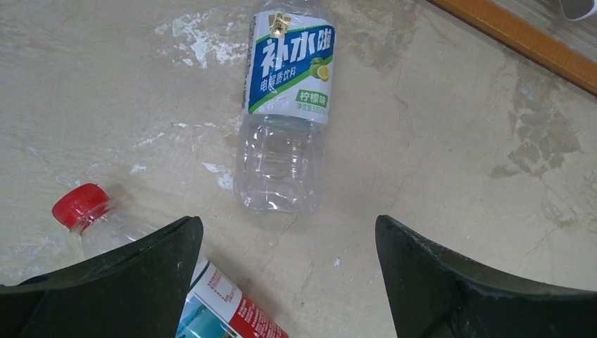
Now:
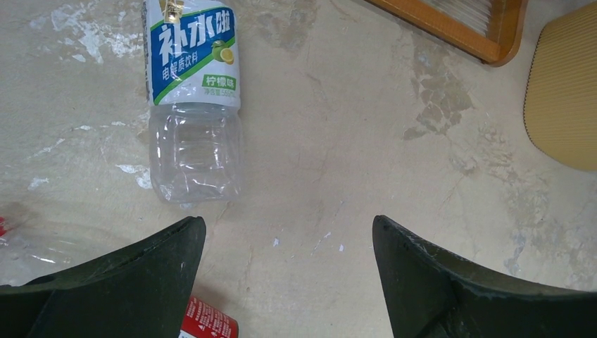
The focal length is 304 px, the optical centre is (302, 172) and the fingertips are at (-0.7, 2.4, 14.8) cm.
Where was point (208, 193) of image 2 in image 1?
[284, 205]
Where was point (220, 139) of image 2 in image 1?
[303, 153]
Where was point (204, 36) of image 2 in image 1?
[305, 52]
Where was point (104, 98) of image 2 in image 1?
[202, 99]
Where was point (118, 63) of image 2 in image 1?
[219, 69]
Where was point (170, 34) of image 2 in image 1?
[273, 48]
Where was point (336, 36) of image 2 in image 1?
[431, 59]
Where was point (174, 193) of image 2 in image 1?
[253, 199]
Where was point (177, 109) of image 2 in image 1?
[268, 120]
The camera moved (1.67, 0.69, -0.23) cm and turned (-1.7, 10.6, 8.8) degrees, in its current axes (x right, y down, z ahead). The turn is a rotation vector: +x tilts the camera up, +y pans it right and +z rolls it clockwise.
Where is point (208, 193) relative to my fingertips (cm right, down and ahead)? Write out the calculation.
Match in image 1: (284, 205)
Lens distortion: small
Corrected for the turn = (284, 205) rotated by (1.7, -10.6, -8.8) degrees = (231, 203)
Parallax in x = 231 − 208 = 23 px
Pixels from centre = 231 − 302 = -71 px
Depth = (focal length × move right − pixels from centre × move ahead) / parallax = (304 × 1.67 − (-71) × (-0.23)) / 23 = (507.68 − 16.33) / 23 = 491.35 / 23 = 21.4 cm
Right of the camera = (x − centre x) × depth / focal length = (208 − 302) × 21.4 / 304 = -6.6 cm
Down from the camera = (y − centre y) × depth / focal length = (193 − 172) × 21.4 / 304 = 1.5 cm
Offset = (right, down, depth) − fingertips = (-6.6, 1.5, 21.4) − (-0.7, 2.4, 14.8) = (-5.9, -0.9, 6.6) cm
Between the fingers? no
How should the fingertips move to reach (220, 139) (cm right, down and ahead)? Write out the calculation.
Match in image 1: (303, 153)
Lens distortion: small
Corrected for the turn = (303, 153) rotated by (1.7, -10.6, -8.8) degrees = (243, 148)
Parallax in x = 243 − 220 = 23 px
Pixels from centre = 243 − 302 = -59 px
Depth = (focal length × move right − pixels from centre × move ahead) / parallax = (304 × 1.67 − (-59) × (-0.23)) / 23 = (507.68 − 13.57) / 23 = 494.11 / 23 = 21.5 cm
Right of the camera = (x − centre x) × depth / focal length = (220 − 302) × 21.5 / 304 = -5.8 cm
Down from the camera = (y − centre y) × depth / focal length = (139 − 172) × 21.5 / 304 = -2.3 cm
Offset = (right, down, depth) − fingertips = (-5.8, -2.3, 21.5) − (-0.7, 2.4, 14.8) = (-5.1, -4.7, 6.7) cm
Between the fingers? no
